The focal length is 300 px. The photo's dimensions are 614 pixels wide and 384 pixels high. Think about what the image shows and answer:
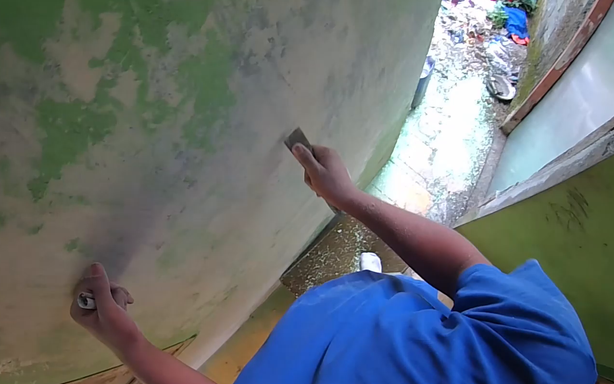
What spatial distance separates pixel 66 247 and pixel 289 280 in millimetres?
1273

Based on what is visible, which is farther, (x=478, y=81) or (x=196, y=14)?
(x=478, y=81)

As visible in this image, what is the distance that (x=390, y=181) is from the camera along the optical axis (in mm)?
1845

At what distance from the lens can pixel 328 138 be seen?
0.63 m

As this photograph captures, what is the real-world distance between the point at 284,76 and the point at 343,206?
219mm

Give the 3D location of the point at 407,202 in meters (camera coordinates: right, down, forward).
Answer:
(0.630, 0.056, 1.782)

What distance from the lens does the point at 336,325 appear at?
30.3cm

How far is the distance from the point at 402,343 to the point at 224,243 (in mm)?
411

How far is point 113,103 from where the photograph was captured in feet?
0.57

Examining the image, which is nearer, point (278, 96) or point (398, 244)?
point (278, 96)

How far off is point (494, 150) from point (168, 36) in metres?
2.16

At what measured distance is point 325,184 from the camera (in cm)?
46.4

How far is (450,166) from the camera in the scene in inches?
72.31

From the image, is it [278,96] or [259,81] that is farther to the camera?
[278,96]

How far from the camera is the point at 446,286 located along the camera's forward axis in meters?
0.38

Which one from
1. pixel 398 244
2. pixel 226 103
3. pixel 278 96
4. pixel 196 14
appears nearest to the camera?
pixel 196 14

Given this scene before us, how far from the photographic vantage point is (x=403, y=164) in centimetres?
186.3

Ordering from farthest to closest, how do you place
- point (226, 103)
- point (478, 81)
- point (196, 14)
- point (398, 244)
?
point (478, 81) > point (398, 244) > point (226, 103) > point (196, 14)

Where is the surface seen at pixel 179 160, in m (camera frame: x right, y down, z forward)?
(-0.132, -0.035, 0.287)

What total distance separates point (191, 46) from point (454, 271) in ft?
1.34

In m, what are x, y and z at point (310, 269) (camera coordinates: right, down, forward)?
(0.022, 0.376, 1.416)

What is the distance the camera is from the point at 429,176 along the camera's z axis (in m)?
1.82

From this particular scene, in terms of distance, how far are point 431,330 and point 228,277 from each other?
0.61 meters
